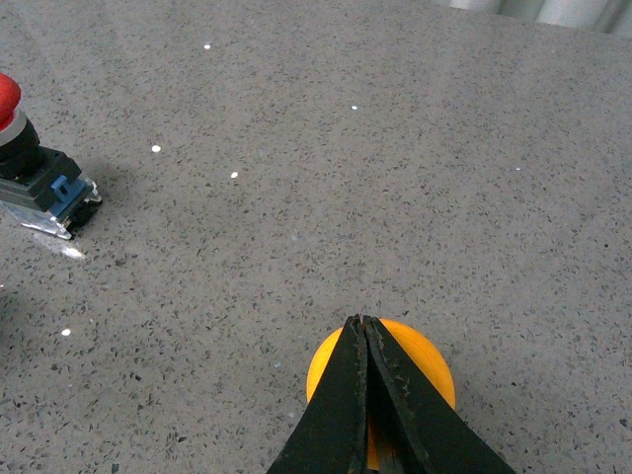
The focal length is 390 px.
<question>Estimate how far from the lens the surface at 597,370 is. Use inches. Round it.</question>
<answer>7 inches</answer>
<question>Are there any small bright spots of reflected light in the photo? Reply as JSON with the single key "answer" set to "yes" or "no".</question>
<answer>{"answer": "yes"}</answer>
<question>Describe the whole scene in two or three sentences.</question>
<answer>A dark, pointed gripper reaches in from the bottom edge over a round yellow-orange object on a grey speckled surface. At the left edge is a partly visible device with a red rounded top and a dark body. The rest of the surface in view is mostly empty.</answer>
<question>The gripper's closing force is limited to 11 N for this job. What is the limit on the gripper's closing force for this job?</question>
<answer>The closing force is limited to 11 N.</answer>
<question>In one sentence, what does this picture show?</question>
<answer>The picture shows a dark gripper over a round yellow-orange object on a grey speckled surface, with a red-topped dark device at the left edge.</answer>
